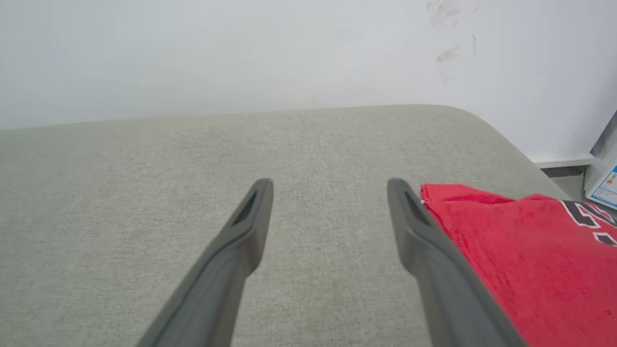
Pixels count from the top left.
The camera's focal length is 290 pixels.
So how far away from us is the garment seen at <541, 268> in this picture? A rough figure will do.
19 cm.

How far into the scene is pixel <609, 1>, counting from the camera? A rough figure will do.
50 cm.

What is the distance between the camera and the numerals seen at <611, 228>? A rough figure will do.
22 cm.

